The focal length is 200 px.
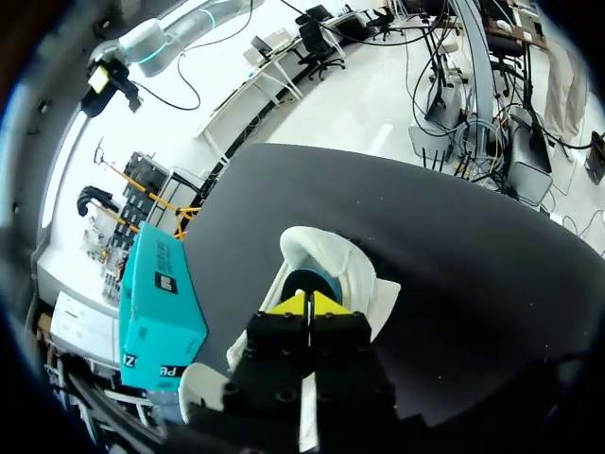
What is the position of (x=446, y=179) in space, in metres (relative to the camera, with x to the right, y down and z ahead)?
(0.169, -0.053, 0.193)

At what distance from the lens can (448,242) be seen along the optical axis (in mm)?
166

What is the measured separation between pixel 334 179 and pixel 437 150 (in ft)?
2.527

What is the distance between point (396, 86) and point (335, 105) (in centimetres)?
71.3

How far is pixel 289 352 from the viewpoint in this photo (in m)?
0.066

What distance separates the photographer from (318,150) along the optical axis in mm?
357

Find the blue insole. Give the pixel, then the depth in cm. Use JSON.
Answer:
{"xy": [309, 282], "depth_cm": 13.2}

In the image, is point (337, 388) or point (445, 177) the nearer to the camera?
point (337, 388)

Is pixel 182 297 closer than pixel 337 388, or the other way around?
pixel 337 388

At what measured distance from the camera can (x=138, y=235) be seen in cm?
45.0

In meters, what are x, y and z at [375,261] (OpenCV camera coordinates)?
(0.075, 0.042, 0.205)

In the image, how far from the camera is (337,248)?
0.420 feet

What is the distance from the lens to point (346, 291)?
122 mm

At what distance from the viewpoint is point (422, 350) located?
13.3 cm

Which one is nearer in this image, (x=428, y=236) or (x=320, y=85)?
(x=428, y=236)

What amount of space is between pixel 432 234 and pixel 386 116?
62.26 inches

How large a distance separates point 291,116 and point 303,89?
76.9 cm

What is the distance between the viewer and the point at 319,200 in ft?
0.973
